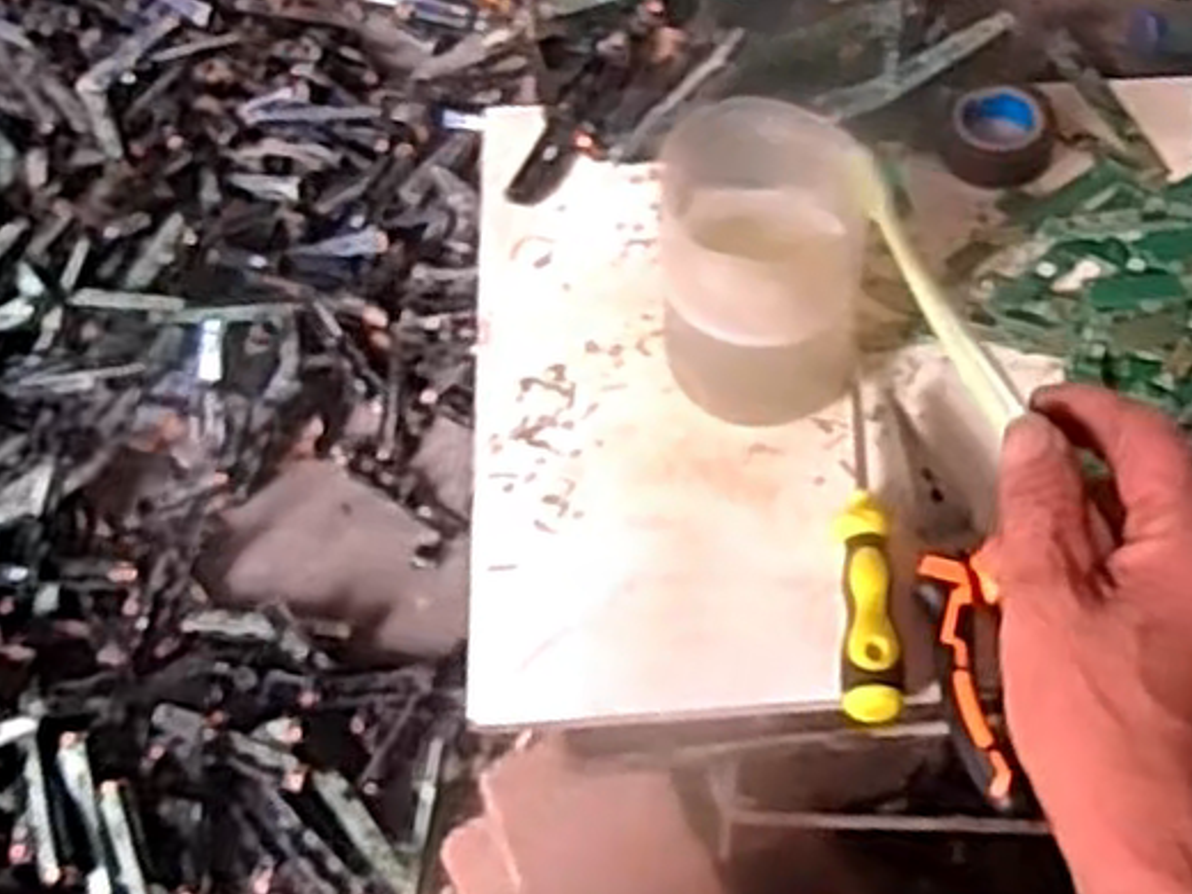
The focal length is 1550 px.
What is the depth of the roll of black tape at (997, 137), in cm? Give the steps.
Edge pixels: (940, 137), (1055, 137)
Real size: about 5.0 cm
Size in pixels = 1055 - 940 = 115 px
Depth = focal length * real size / size in pixels = 1550 * 5.0 / 115 = 67.4 cm
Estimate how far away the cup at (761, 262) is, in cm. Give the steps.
Edge pixels: (757, 97), (757, 428)
Real size: about 12.2 cm
Size in pixels = 428 - 97 = 331 px
Depth = focal length * real size / size in pixels = 1550 * 12.2 / 331 = 57.1 cm
